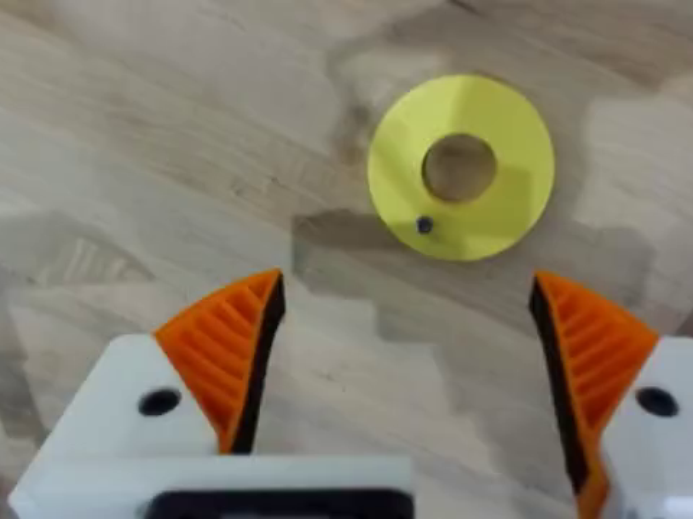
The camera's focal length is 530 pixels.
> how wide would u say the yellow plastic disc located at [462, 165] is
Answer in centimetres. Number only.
8.8
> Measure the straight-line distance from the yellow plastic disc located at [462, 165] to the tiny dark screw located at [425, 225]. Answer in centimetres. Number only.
3.6
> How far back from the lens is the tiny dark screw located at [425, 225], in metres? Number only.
0.262
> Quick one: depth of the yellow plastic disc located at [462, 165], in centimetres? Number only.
26.4
